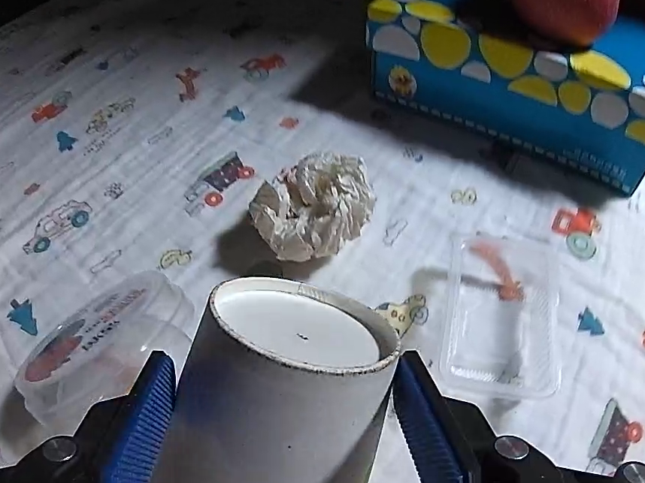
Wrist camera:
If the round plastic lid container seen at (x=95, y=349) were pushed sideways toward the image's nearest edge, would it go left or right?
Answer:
left
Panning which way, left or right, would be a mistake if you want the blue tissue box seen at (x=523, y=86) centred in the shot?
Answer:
left
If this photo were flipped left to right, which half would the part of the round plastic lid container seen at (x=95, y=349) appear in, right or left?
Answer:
right
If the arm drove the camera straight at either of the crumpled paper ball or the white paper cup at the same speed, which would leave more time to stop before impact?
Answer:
the crumpled paper ball
